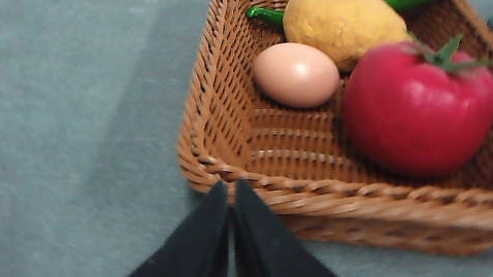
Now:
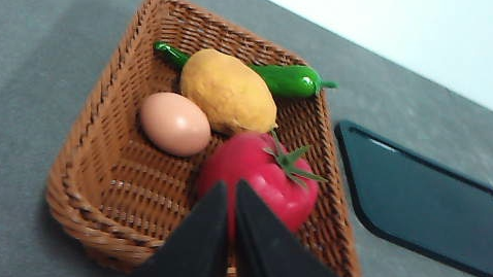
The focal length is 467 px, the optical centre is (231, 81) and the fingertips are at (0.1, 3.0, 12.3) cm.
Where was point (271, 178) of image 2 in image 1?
[429, 79]
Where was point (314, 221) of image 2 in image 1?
out of view
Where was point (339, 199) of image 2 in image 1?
out of view
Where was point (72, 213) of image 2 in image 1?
[213, 180]
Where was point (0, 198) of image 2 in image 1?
[147, 200]
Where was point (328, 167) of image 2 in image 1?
out of view
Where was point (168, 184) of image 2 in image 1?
[313, 139]
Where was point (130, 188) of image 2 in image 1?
[273, 154]
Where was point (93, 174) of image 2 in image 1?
[227, 146]
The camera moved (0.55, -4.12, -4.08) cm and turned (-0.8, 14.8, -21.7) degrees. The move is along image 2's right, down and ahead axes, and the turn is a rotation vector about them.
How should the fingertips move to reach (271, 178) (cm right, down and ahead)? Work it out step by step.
In image 1: (429, 79)
Lens distortion: small
With the camera's turn undone = (429, 79) rotated by (0.8, -14.8, 21.7) degrees = (290, 120)
Shift in y = 120 − 178 = -58 px
Pixels from centre = 120 − 81 = 39 px
Depth = (focal length × move down − pixels from centre × move ahead) / shift = (467 × (-4.12) − 39 × (-4.08)) / (-58) = (-1924.04 − (-159.12)) / (-58) = -1764.92 / (-58) = 30.4 cm
Right of the camera = (x − centre x) × depth / focal length = (271 − 231) × 30.4 / 467 = 2.6 cm
Down from the camera = (y − centre y) × depth / focal length = (178 − 81) × 30.4 / 467 = 6.3 cm
Offset = (right, down, depth) − fingertips = (2.6, 6.3, 30.4) − (0.1, 3.0, 12.3) = (2.5, 3.3, 18.1) cm
Between the fingers? no
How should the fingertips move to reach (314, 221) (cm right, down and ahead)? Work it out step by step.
In image 1: out of view, so can't triangulate
Depth by eye ≈ 34.0 cm
Right of the camera = (x − centre x) × depth / focal length = (314 − 231) × 34.0 / 467 = 6.0 cm
Down from the camera = (y − centre y) × depth / focal length = (221 − 81) × 34.0 / 467 = 10.2 cm
Offset = (right, down, depth) − fingertips = (6.0, 10.2, 34.0) − (0.1, 3.0, 12.3) = (5.9, 7.2, 21.7) cm
Between the fingers? no
